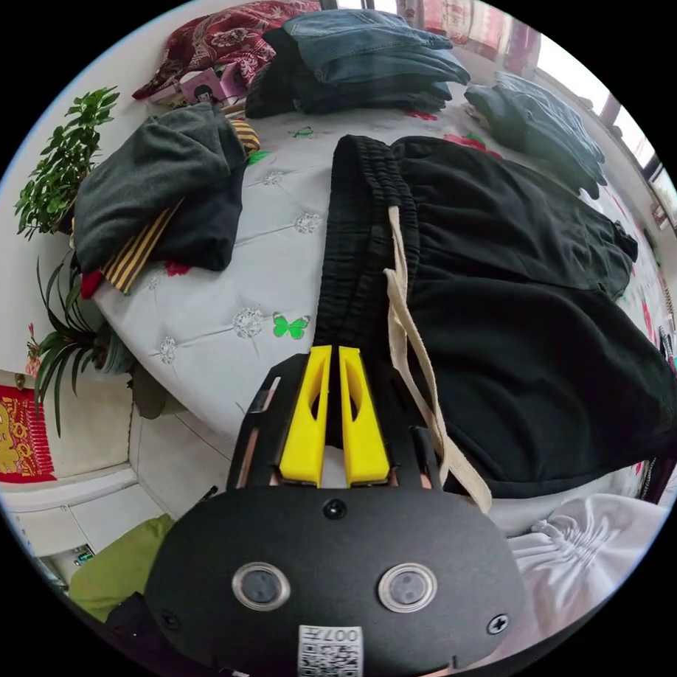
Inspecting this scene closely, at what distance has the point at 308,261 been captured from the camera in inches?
8.05

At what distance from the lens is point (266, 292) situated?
0.20 m

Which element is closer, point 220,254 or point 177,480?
point 220,254

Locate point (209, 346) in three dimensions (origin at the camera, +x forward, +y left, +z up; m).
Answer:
(0.189, 0.133, -0.007)

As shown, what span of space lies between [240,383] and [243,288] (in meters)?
0.10

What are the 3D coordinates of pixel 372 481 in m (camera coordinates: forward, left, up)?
(0.058, -0.011, -0.047)

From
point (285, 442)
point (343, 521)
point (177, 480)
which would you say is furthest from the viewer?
point (177, 480)

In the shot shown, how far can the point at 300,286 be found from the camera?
19.9 centimetres

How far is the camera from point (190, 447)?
91.9 centimetres

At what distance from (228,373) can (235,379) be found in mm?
10

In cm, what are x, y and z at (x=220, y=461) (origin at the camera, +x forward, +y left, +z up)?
(90.3, 65.1, -66.2)

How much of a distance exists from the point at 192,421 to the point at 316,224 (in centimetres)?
124.4

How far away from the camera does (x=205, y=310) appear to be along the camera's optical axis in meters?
0.20

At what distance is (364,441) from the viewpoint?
6.9 centimetres

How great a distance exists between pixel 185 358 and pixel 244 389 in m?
0.08

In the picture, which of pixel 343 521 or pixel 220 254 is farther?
pixel 220 254

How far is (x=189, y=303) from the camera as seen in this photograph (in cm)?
20.4

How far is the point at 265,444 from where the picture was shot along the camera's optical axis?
6.6 cm

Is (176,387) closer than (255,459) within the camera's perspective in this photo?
No

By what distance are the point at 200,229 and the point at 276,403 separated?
9.15 inches

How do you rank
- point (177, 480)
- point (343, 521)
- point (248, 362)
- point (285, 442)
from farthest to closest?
point (177, 480) > point (248, 362) > point (285, 442) > point (343, 521)

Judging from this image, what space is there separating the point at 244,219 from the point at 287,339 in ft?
0.58

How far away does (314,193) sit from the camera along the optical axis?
22.5cm
